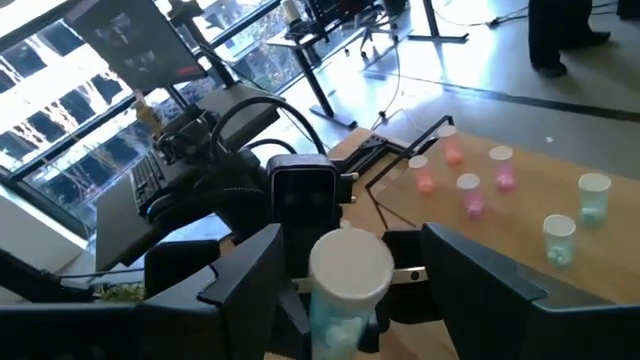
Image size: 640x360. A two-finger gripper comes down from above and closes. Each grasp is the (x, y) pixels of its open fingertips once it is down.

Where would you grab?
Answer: [[484, 171], [523, 166]]

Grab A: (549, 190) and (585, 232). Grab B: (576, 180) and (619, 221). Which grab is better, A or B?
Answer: B

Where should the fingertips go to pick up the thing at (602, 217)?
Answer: [[566, 198], [622, 203]]

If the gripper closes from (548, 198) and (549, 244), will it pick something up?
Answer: No

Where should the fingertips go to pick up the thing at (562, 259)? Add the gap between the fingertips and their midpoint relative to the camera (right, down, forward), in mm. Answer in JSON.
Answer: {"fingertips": [[532, 240], [588, 245]], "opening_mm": 47, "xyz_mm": [241, 65, 334]}

